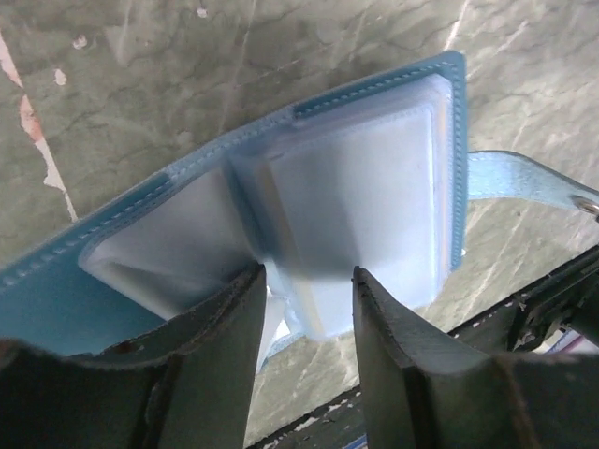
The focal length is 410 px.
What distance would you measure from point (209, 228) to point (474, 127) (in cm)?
12.6

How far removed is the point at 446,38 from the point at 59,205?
136mm

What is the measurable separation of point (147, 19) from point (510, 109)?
0.523 feet

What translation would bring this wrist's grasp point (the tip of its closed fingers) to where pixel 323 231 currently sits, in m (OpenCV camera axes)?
(0.005, -0.016, -0.017)

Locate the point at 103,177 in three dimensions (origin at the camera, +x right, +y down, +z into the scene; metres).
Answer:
(-0.052, -0.012, 0.110)

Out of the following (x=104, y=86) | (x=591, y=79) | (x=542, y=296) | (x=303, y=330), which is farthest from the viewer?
(x=542, y=296)

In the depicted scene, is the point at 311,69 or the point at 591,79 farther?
the point at 591,79

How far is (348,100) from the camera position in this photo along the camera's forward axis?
0.122 metres

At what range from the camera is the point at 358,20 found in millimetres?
123

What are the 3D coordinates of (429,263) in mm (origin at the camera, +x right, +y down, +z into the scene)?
(51, 15, 157)

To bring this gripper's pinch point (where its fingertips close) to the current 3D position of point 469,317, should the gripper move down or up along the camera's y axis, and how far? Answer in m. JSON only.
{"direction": "down", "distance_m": 0.047}

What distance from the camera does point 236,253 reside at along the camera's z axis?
0.134m

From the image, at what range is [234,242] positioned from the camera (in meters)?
0.131

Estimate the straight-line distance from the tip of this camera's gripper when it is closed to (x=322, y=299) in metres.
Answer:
0.012

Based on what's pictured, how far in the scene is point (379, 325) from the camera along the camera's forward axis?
89mm

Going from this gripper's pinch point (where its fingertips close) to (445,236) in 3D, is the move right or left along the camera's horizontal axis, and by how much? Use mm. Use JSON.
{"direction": "right", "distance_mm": 53}

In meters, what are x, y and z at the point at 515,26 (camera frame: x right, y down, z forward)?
(0.087, -0.080, 0.157)

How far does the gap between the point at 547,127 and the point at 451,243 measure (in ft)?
0.334

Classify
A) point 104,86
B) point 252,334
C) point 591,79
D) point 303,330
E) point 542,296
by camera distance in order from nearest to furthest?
1. point 104,86
2. point 252,334
3. point 303,330
4. point 591,79
5. point 542,296

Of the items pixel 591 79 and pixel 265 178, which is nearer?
pixel 265 178

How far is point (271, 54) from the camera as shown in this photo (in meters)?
0.115

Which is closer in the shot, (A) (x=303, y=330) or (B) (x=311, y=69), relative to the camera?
(B) (x=311, y=69)

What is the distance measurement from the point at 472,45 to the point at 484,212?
98 millimetres

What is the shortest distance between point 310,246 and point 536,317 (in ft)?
0.929

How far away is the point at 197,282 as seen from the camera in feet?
0.422

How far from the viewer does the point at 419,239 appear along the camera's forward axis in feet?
0.482

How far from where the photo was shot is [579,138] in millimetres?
231
